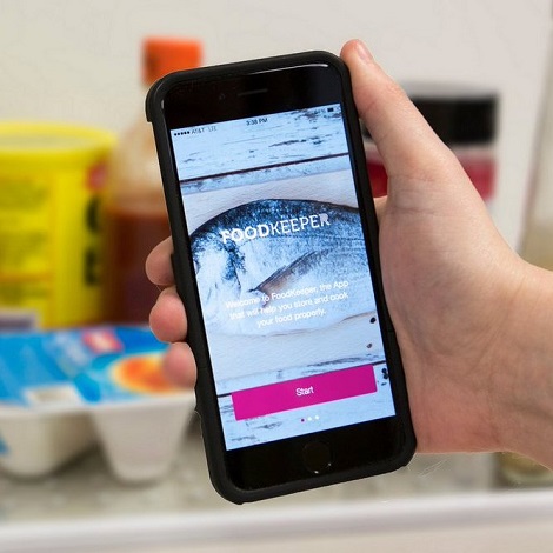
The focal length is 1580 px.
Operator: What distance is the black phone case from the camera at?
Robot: 53.0 centimetres.
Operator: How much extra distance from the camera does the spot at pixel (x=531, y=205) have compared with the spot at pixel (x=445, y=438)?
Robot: 16.6 centimetres.
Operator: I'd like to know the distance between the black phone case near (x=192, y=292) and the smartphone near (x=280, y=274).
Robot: 3.1 centimetres.
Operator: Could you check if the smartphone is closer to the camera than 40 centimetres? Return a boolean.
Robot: False
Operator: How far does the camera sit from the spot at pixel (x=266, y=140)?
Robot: 53.0 centimetres.
